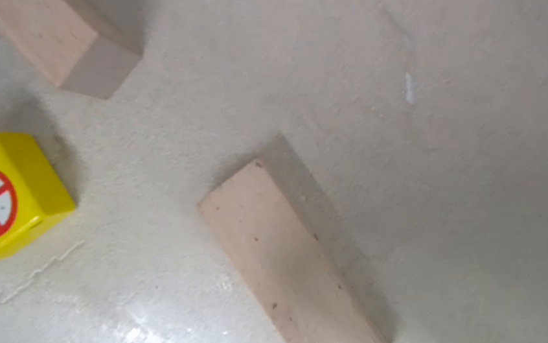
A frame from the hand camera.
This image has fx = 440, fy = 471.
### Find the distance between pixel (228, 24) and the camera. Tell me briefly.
Measured from the camera, pixel (228, 24) is 14.6 cm away.

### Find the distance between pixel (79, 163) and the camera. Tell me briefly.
Measured from the camera, pixel (79, 163) is 15.4 cm away.

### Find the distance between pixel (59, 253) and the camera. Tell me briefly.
Measured from the camera, pixel (59, 253) is 15.6 cm away.

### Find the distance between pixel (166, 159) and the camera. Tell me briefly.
Measured from the camera, pixel (166, 159) is 15.0 cm away.

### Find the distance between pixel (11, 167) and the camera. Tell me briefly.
Measured from the camera, pixel (11, 167) is 13.6 cm away.

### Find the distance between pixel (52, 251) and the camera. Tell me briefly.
Measured from the camera, pixel (52, 251) is 15.6 cm away.

